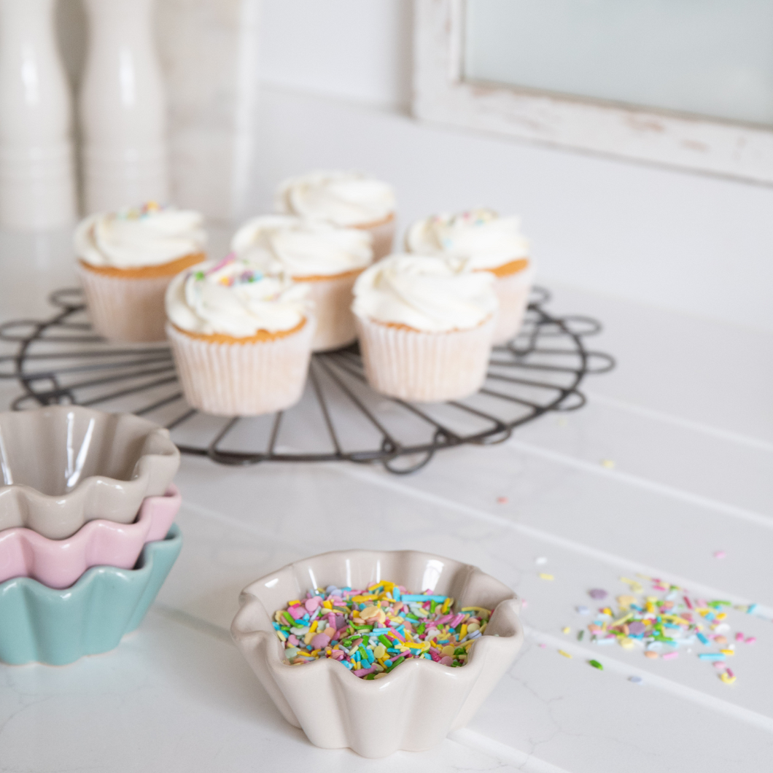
I'm curious how wide the scalloped ceramic dish at column 408, row 685 is. Measure in centimeters. Answer: 9.4
I'm curious how wide the cupcake at column 239, row 337 is. Measure in centimeters. Answer: 6.7
Along whichever side is longest, how long is the pile of sprinkles at column 378, row 628? Measure in centimeters. Answer: 7.6
In this image, which is closer: the white frosting swirl at column 302, row 246 or the scalloped ceramic dish at column 408, row 685? Answer: scalloped ceramic dish
